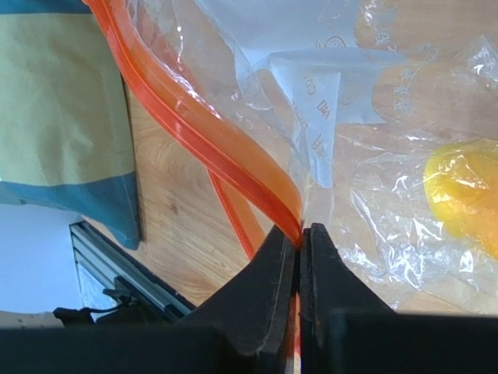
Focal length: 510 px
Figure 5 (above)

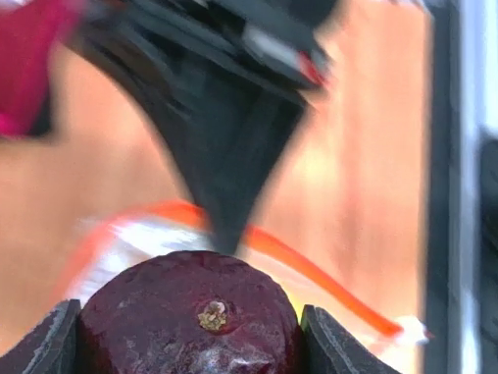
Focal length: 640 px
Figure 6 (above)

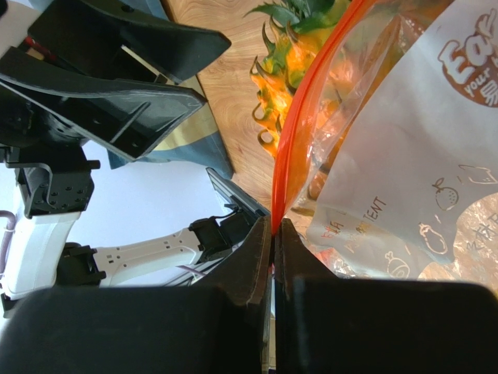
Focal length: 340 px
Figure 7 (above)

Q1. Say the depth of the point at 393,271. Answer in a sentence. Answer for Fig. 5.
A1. The camera is 33.8 cm from the point at 393,271.

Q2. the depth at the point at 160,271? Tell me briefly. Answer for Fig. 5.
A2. Somewhere near 67.1 cm.

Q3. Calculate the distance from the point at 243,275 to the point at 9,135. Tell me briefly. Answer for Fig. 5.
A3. Looks like 56.9 cm.

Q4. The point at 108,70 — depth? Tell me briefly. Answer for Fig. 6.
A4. Looks like 27.6 cm.

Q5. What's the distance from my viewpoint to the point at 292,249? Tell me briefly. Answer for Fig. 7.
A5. Roughly 10.3 cm from the viewpoint.

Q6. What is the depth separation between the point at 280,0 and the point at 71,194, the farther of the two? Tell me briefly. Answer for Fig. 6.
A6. Something like 24.6 cm.

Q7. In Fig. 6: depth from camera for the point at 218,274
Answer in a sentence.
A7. The point at 218,274 sits about 13.5 cm away.

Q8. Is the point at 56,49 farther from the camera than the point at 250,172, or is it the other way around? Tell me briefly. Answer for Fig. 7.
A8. the point at 250,172

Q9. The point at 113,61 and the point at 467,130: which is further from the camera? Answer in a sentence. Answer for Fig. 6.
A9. I think the point at 467,130.

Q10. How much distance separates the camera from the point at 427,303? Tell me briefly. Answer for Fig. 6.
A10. Depth: 54.9 cm.

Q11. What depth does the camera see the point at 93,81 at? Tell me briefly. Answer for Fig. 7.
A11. Roughly 21.6 cm.

